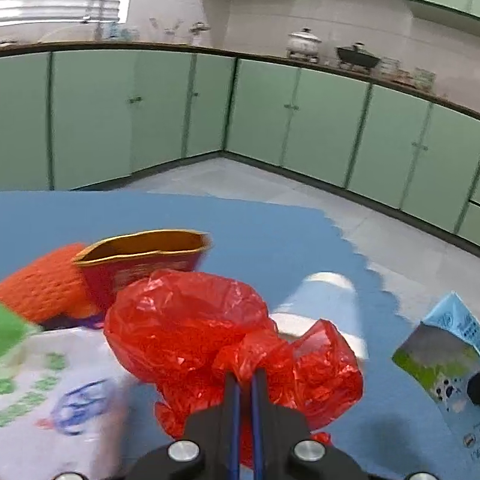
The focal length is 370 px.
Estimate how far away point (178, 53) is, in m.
1.742
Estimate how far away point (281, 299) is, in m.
0.344
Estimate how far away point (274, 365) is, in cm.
12.5
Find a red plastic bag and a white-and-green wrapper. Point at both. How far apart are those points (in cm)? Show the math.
Red plastic bag: at (177, 329), depth ≈ 12.5 cm
White-and-green wrapper: at (31, 405), depth ≈ 16.1 cm
Offset in the image plane ≈ 9.9 cm
Depth offset = 16.1 − 12.5 = 3.6 cm
Total distance = √(offset in the image plane² + depth offset²) = √(9.9² + 3.6²) = 10.5 cm
